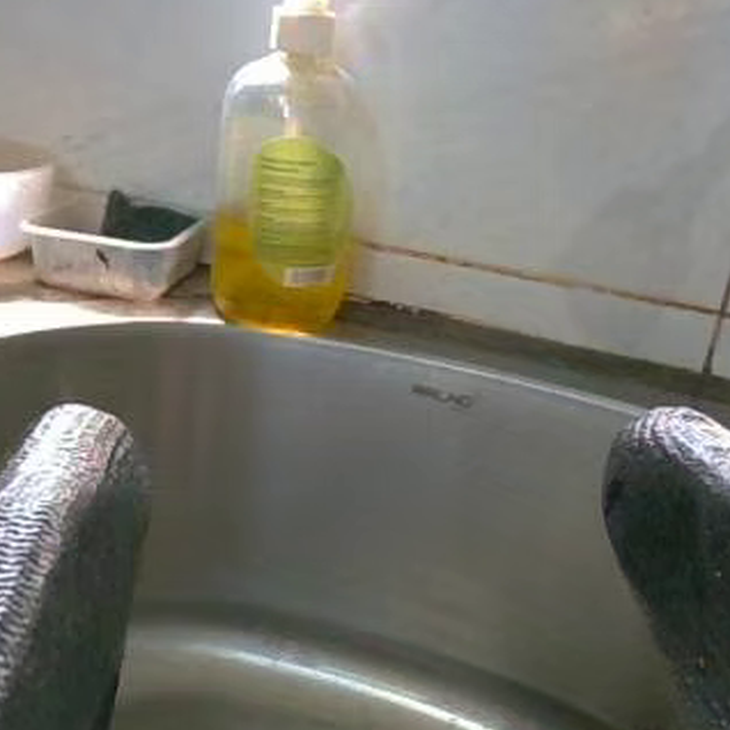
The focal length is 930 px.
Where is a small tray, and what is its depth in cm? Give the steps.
Pixel: (86, 260)
Opposite edges: (25, 230), (196, 265)
Apparent span = √((196 - 25)² + (265 - 230)²) = 175 px
True span ≈ 9.0 cm
Distance = focal length × true span / apparent span = 930 × 9.0 / 175 = 47.8 cm
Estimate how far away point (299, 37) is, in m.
0.432
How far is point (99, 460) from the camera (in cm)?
8.6
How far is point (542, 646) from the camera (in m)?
0.463
